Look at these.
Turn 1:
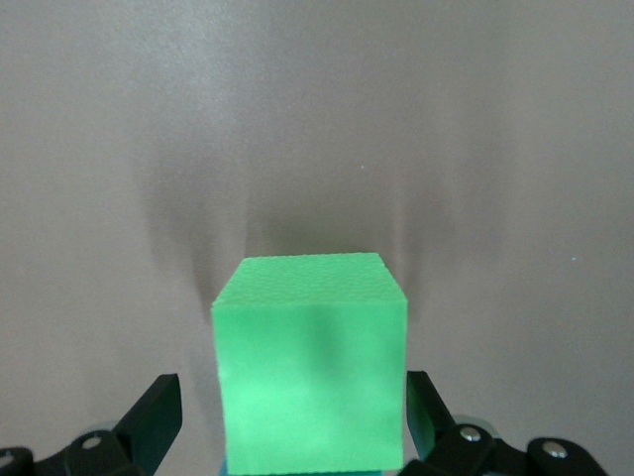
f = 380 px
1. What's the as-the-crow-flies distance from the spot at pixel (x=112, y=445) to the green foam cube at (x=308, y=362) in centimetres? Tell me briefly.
5.7 cm or so.
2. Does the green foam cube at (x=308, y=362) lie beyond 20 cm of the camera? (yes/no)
no
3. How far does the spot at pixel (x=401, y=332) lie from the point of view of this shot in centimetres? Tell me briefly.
Close to 11.3 cm.
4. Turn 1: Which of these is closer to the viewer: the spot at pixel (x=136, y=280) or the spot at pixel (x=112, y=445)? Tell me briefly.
Looks like the spot at pixel (x=112, y=445).
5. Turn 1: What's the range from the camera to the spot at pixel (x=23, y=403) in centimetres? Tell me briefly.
About 18.7 cm from the camera.
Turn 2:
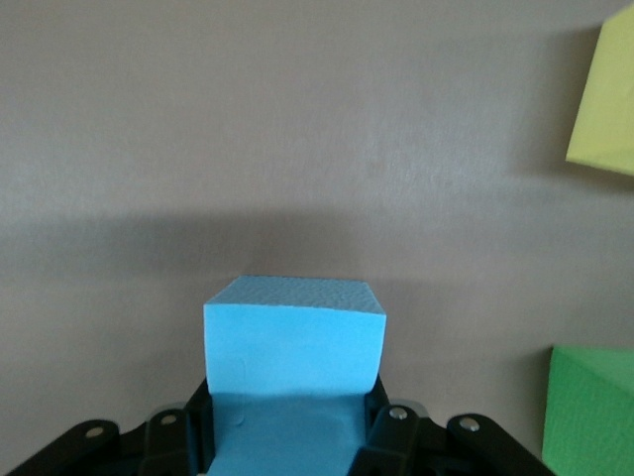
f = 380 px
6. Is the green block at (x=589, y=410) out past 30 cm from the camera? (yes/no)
no
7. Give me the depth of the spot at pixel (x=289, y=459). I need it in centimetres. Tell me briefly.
Somewhere near 12.3 cm.
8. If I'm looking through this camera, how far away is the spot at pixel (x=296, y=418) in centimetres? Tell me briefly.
12.2 cm.
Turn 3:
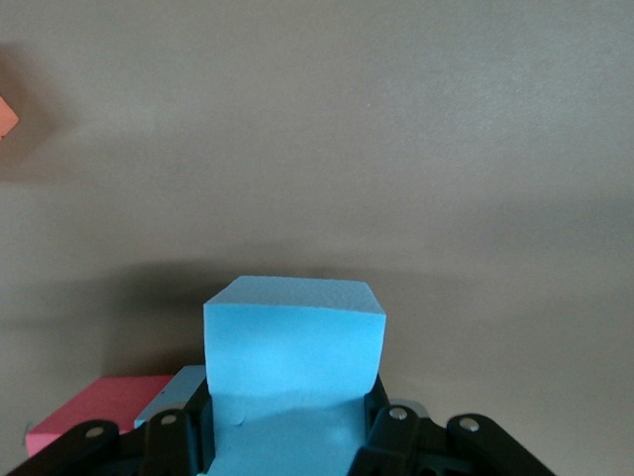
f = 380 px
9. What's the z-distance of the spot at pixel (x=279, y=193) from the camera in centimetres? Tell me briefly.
Looks like 22.7 cm.
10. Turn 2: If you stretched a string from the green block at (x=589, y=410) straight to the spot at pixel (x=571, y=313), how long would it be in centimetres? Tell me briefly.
Roughly 4.4 cm in a straight line.
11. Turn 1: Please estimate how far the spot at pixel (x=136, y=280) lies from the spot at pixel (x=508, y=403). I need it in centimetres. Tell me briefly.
19.0 cm
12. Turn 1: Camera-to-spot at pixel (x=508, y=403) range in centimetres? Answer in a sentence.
The spot at pixel (x=508, y=403) sits about 19.1 cm away.
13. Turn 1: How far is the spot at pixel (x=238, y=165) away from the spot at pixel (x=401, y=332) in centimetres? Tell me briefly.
~9.9 cm
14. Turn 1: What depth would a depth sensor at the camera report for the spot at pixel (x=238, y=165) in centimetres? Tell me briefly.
16.6 cm.
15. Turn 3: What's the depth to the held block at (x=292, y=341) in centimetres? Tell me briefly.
12.1 cm from the camera.
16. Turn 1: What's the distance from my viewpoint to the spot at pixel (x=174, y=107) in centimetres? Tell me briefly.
16.0 cm from the camera.
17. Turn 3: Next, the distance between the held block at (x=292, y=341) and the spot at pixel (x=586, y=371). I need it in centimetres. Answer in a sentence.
I'd say 20.8 cm.
